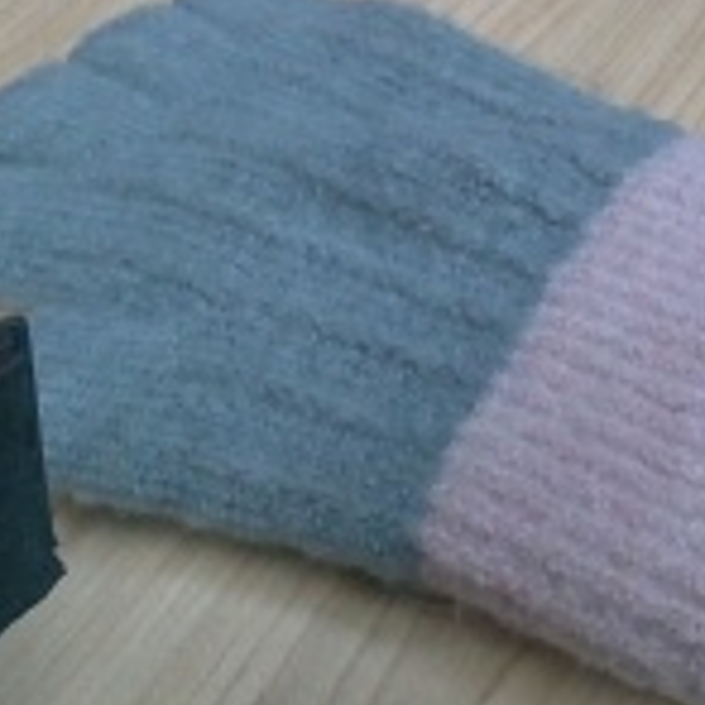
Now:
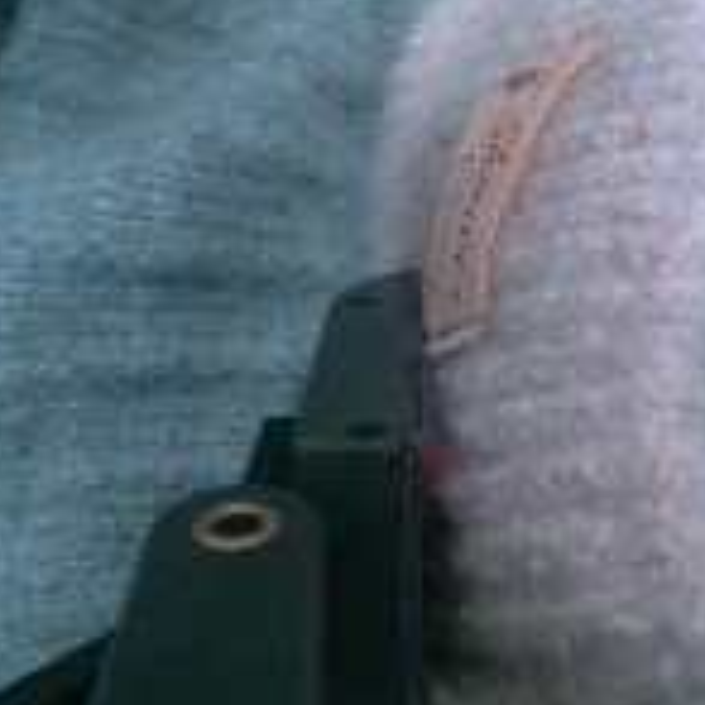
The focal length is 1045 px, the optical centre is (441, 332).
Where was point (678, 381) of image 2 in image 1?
out of view
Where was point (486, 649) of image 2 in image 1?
out of view
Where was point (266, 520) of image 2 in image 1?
on the gripper
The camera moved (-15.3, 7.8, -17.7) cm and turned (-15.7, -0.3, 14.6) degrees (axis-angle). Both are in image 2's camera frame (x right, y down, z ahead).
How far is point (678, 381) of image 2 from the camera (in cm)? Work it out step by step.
Match in image 1: out of view, so can't triangulate
Depth by eye ≈ 8.0 cm
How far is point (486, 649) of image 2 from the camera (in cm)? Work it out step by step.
Match in image 1: out of view, so can't triangulate
Depth by eye ≈ 8.3 cm
